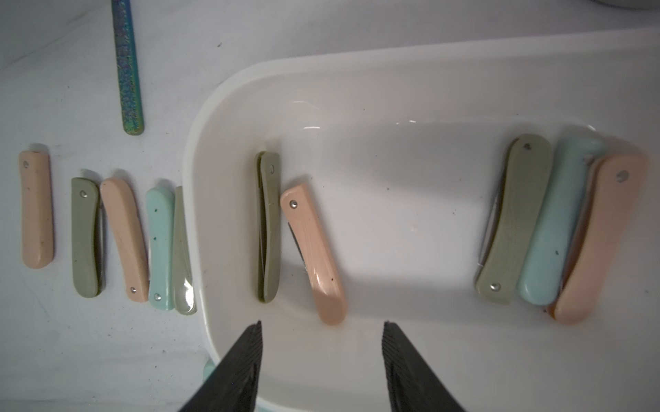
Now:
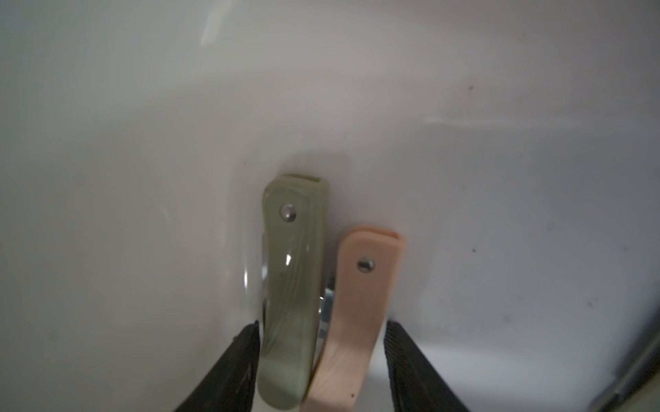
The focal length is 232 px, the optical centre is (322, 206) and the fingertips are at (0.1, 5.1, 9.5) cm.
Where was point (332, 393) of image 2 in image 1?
[321, 281]
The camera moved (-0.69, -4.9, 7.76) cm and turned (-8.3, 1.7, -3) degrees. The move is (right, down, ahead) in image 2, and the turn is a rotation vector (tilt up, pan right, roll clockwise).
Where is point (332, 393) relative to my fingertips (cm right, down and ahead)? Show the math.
In image 1: (321, 281)
Lens distortion: small
Without the rotation = (321, 281) rotated by (8.3, -1.7, 3) degrees = (311, 245)
Parallax in y = 245 - 393 = -148 px
Pixels from centre = 245 - 206 = 39 px
Depth = (focal length * move down - pixels from centre * move ahead) / parallax = (232 * (-4.9) - 39 * 7.76) / (-148) = (-1136.8 - 302.64) / (-148) = -1439.44 / (-148) = 9.7 cm
Right of the camera ≈ 0.5 cm
Down from the camera ≈ 7.4 cm
Offset = (right, down, depth) - fingertips = (0.5, 7.4, 9.7) - (0.1, 5.1, 9.5) = (0.4, 2.3, 0.2) cm
Would the fingertips close on that exact spot? no
